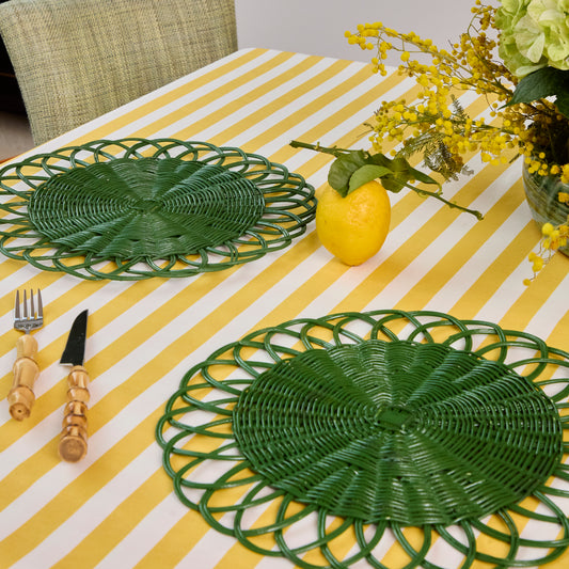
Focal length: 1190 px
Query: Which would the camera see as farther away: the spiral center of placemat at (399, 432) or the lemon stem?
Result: lemon stem
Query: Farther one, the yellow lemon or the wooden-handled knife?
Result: yellow lemon
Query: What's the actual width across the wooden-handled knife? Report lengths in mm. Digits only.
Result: 19
